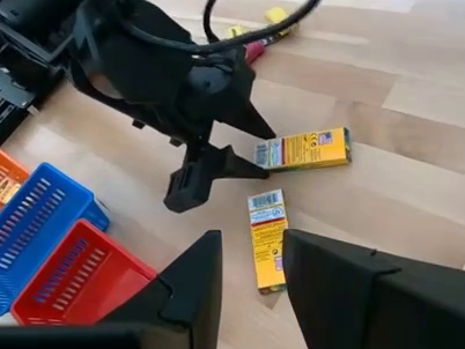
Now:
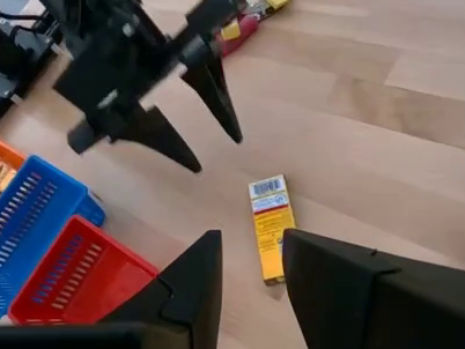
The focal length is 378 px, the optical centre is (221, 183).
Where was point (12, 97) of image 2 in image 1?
[29, 108]
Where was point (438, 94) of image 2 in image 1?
[432, 118]
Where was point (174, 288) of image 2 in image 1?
on the gripper
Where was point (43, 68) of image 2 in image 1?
[59, 83]
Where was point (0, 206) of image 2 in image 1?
[10, 210]
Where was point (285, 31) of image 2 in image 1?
[289, 56]
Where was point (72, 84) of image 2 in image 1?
moved
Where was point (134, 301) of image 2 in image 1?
on the gripper
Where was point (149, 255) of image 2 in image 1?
[150, 261]
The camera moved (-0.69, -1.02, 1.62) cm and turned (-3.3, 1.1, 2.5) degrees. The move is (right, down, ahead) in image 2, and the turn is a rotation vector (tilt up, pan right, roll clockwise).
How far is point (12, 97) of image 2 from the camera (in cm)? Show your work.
Match in image 1: (29, 108)
Lens distortion: small
With the camera's turn undone = (29, 108) rotated by (3.3, -1.1, -2.5) degrees = (14, 93)
Shift in y = 93 − 97 = -4 px, too small to triangulate
Depth by eye ≈ 59.1 cm
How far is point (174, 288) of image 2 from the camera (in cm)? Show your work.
Match in image 1: it moves with the camera, so can't triangulate
Depth by eye ≈ 7.0 cm
